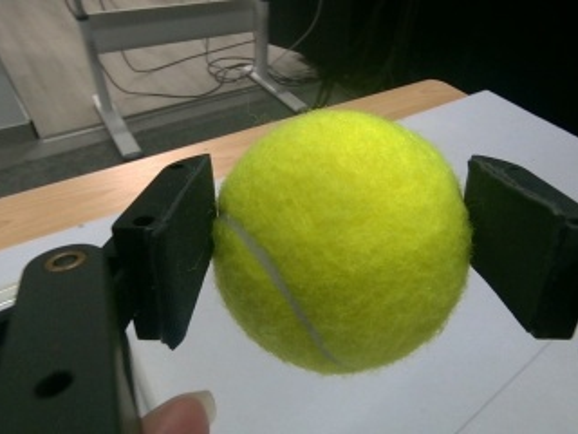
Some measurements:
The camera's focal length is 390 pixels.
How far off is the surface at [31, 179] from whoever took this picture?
~1.43m

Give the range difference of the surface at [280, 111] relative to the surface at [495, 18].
~0.74m

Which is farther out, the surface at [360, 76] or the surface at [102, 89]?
The surface at [360, 76]

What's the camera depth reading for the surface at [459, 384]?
~0.26m

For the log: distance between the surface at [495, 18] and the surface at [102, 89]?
~1.51m

